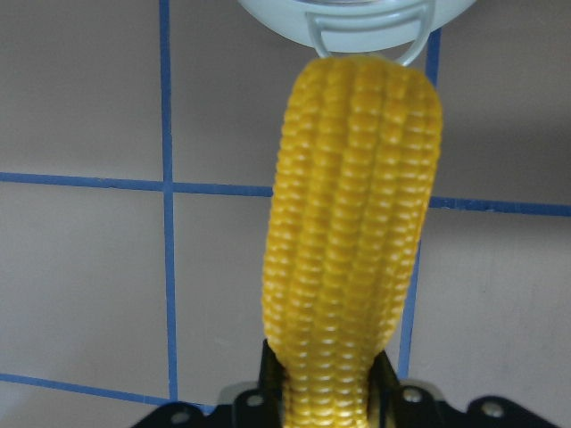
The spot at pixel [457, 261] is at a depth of 0.37 meters.
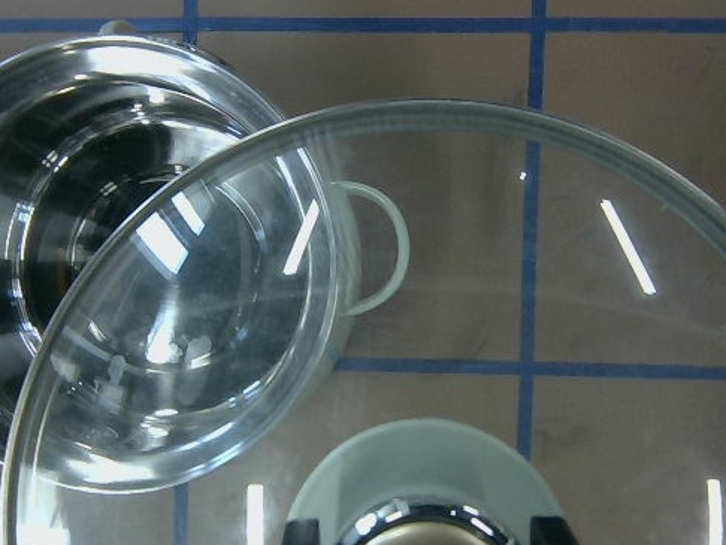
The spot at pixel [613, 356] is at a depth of 0.47 meters.
